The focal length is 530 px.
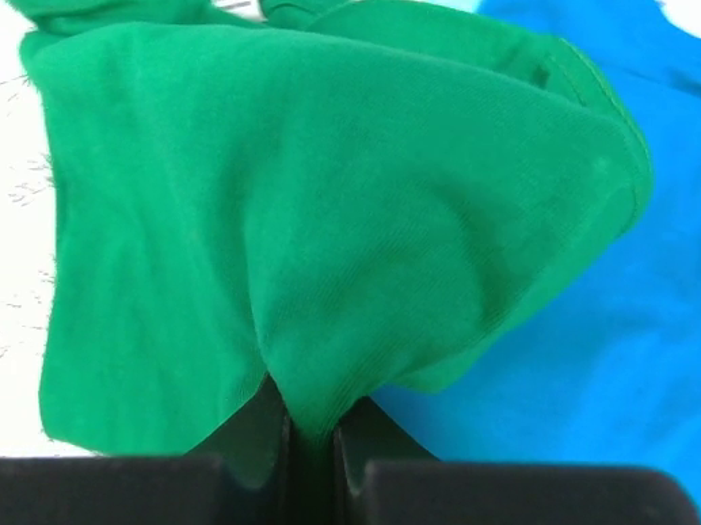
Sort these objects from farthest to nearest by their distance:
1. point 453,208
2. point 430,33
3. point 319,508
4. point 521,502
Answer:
point 430,33
point 453,208
point 319,508
point 521,502

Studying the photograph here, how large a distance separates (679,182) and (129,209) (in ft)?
0.760

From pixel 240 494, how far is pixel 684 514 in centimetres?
3.0

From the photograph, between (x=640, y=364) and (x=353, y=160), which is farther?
(x=640, y=364)

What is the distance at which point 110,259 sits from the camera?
232 mm

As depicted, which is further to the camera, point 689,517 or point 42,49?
point 42,49

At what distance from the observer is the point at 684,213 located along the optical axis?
0.767 feet

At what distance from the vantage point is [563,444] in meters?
0.233

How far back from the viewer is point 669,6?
0.251 metres

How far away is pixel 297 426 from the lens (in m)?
0.091

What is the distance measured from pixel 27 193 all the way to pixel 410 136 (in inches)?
8.27

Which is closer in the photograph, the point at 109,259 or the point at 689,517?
the point at 689,517

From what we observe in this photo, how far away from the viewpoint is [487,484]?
32 mm

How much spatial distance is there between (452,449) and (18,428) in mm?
218

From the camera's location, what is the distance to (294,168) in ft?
0.403

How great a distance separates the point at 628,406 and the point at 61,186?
0.890ft

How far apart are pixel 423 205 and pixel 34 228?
0.698 ft

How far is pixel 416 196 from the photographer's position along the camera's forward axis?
11.6 cm

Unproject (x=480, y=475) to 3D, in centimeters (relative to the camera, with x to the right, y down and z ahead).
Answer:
(0.8, 1.3, 3.3)

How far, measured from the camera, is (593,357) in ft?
0.771

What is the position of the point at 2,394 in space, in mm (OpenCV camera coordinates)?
(-178, 67, 257)

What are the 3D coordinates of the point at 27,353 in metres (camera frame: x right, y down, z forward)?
(-0.162, 0.046, 0.255)

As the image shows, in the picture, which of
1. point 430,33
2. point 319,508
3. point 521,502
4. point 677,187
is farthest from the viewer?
point 677,187
